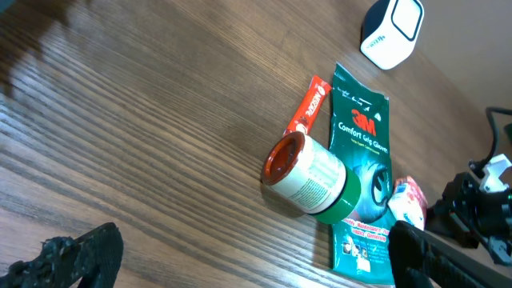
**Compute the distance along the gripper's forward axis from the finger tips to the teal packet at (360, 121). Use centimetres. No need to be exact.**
30

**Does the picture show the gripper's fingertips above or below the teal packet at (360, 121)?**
below

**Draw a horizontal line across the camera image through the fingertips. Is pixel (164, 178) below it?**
no

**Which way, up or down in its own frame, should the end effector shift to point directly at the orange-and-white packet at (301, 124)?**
down

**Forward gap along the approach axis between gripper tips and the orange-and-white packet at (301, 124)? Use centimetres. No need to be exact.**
23

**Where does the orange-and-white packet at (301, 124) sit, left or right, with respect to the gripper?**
right

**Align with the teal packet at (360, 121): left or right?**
right

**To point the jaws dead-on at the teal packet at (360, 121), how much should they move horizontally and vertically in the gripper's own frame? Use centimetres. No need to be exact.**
right: 16 and down: 7

